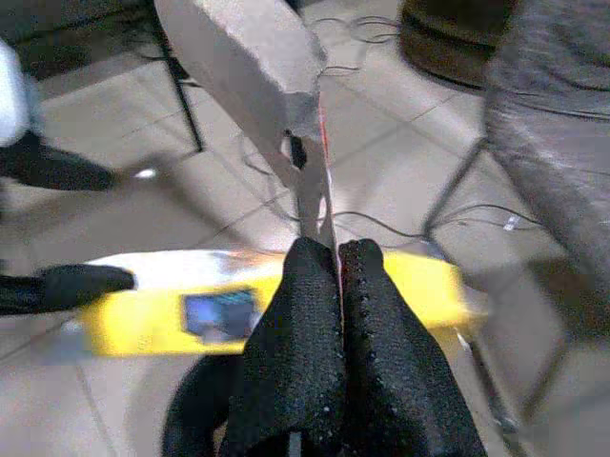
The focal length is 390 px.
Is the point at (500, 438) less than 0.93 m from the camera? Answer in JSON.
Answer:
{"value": true}
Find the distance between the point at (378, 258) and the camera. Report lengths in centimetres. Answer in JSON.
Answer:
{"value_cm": 8.7}
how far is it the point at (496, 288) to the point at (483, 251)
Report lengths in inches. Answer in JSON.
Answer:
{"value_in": 3.8}
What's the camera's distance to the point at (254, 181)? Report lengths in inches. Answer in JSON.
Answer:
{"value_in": 42.2}
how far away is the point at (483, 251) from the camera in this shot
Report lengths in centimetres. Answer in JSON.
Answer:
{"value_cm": 92.2}
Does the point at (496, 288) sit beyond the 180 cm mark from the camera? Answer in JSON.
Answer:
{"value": false}
